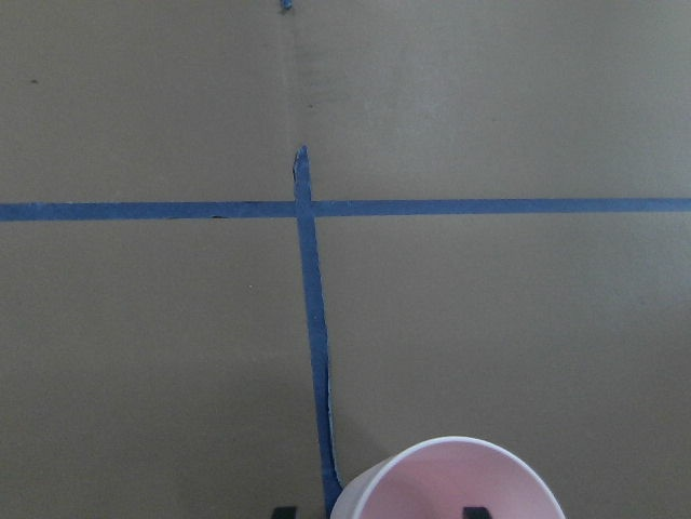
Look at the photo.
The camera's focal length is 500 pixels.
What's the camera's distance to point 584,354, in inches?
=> It's roughly 11.3 in from the lens.
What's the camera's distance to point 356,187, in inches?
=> It's roughly 11.5 in from the lens.
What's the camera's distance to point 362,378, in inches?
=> It's roughly 10.1 in from the lens.
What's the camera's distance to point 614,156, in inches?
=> It's roughly 13.5 in from the lens.
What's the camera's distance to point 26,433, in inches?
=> It's roughly 8.5 in from the lens.
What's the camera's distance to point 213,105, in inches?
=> It's roughly 11.5 in from the lens.
